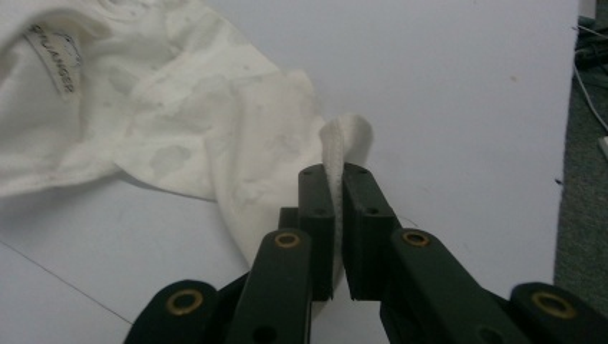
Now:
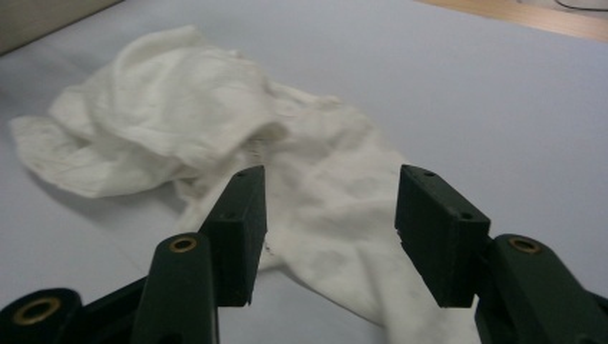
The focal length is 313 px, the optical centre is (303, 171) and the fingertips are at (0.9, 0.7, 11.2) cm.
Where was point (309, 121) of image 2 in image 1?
[144, 20]
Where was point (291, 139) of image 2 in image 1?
[116, 39]
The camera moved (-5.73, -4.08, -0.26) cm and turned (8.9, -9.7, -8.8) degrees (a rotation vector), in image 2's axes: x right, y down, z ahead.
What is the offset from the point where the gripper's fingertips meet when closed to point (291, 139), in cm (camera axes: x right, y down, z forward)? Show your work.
Same point in image 1: (116, 39)
Lens distortion: small
Corrected for the turn = (116, 39) rotated by (-8.9, 9.7, 8.8) degrees = (205, 81)
Parallax in x = 205 - 291 = -86 px
Pixels from centre = 205 - 303 = -98 px
Depth = (focal length · move right - pixels from centre · move ahead) / parallax = (313 · (-5.73) - (-98) · (-0.26)) / (-86) = (-1793.49 - 25.48) / (-86) = -1818.97 / (-86) = 21.2 cm
Right of the camera = (x - centre x) · depth / focal length = (291 - 303) · 21.2 / 313 = -0.8 cm
Down from the camera = (y - centre y) · depth / focal length = (139 - 171) · 21.2 / 313 = -2.2 cm
Offset = (right, down, depth) - fingertips = (-0.8, -2.2, 21.2) - (0.9, 0.7, 11.2) = (-1.7, -2.9, 10.0) cm
Would the fingertips close on that exact spot? no
